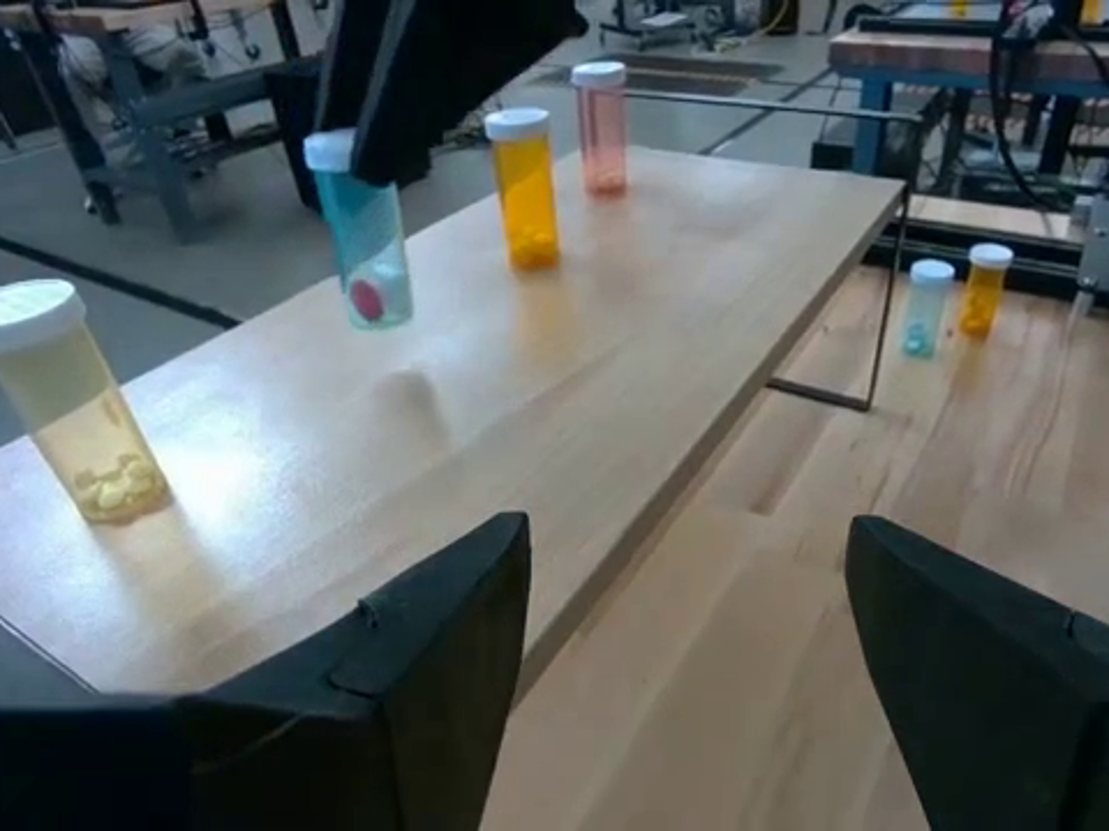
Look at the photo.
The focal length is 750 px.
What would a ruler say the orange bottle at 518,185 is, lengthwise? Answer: roughly 2.5 inches
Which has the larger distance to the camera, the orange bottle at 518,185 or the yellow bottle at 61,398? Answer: the orange bottle
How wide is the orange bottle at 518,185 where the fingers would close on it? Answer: roughly 0.9 inches
